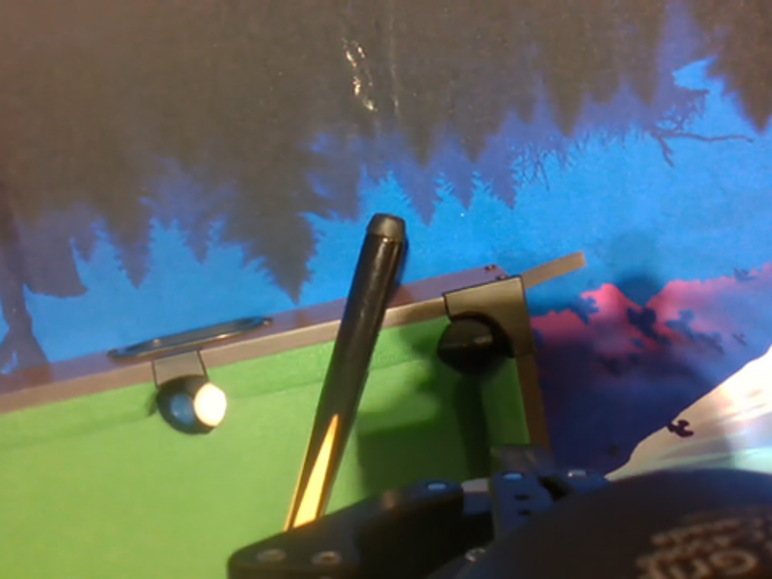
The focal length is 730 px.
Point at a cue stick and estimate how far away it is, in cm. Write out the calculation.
Pixel: (380, 258)
Opposite edges: (328, 369), (366, 380)
Size in pixels = sqrt((366 - 328)^2 + (380 - 369)^2) = 40 px
Real size ≈ 1.8 cm
Distance from the camera = focal length * real size / size in pixels = 730 * 1.8 / 40 = 32.9 cm
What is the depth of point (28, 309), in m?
0.418
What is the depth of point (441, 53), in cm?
40.1
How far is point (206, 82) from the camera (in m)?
0.401
